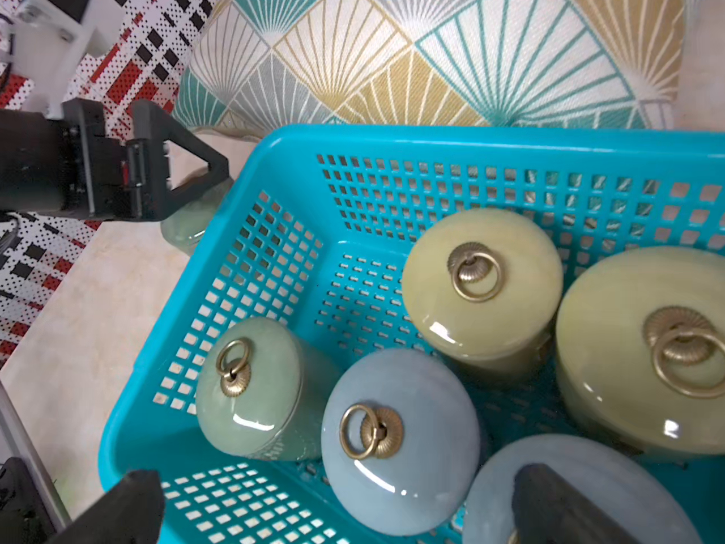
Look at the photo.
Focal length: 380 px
Give me the depth of the basket at column 331, row 205. In mm, please. Roughly is fine. Answer: 331 mm
In this wrist-cam shot, is the olive canister at column 267, row 379 on the left or the right side of the fingers? Answer: left
Moving forward 280 mm along where it's aimed, does the hand stay short of the olive canister at column 267, row 379? Answer: no
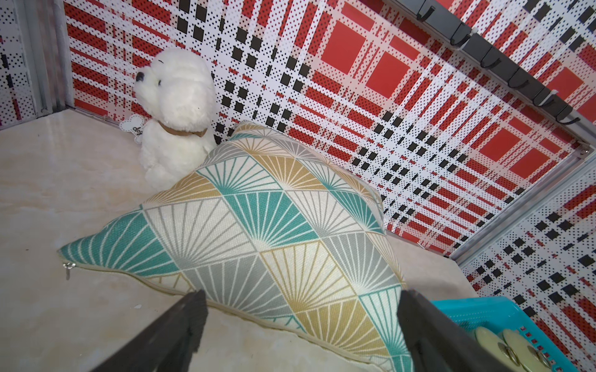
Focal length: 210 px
Give me the depth of the cushion at column 265, row 231. In mm, please. Roughly is fine. Answer: 217 mm
In this wrist-cam shot, is the cushion at column 265, row 231 on the left or the right side of the fingers? Answer: left
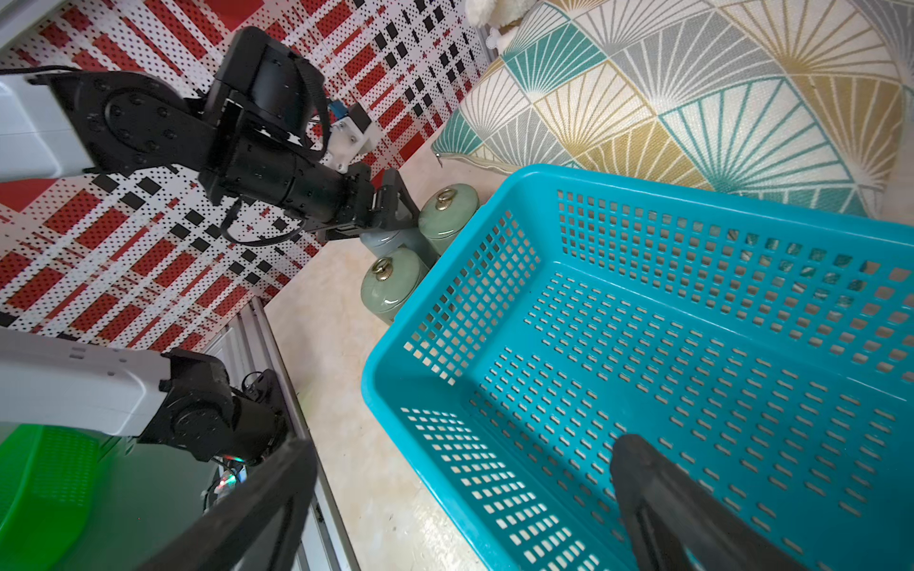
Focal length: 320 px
Give me the depth of the olive canister at column 395, row 274. In mm, please. Roughly is fine. Answer: 352 mm
In this wrist-cam shot, is the olive canister at column 395, row 274 on the left or the right side of the fingers? Answer: left
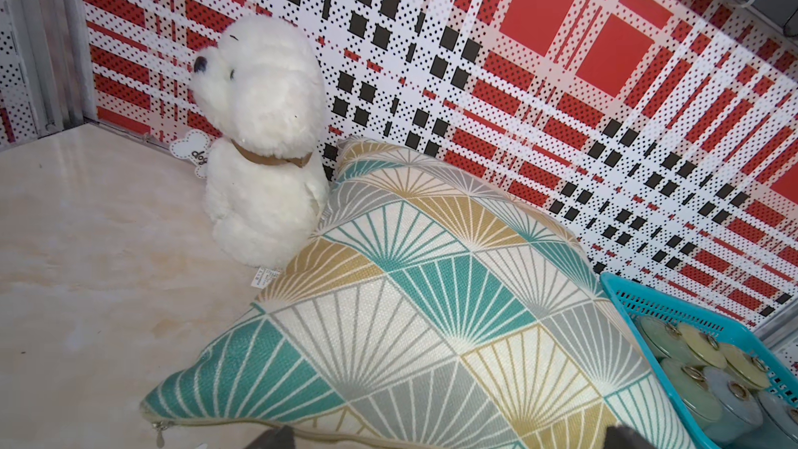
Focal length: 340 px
Give me the depth of the cushion at column 437, row 334. In mm, please. Roughly is fine. Answer: 232 mm
